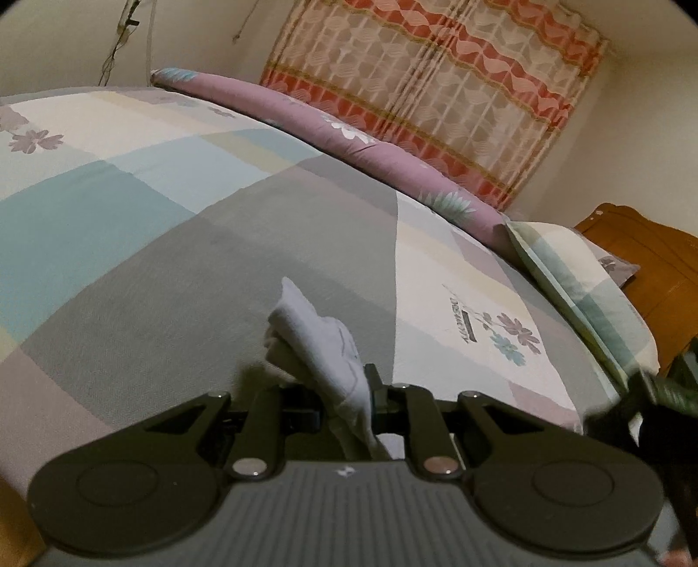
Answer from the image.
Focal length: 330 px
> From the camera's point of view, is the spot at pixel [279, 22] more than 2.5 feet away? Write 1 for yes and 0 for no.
1
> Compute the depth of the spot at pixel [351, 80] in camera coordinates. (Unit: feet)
6.7
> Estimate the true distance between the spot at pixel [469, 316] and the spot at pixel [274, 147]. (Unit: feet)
1.8
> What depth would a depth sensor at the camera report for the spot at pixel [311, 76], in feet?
6.7
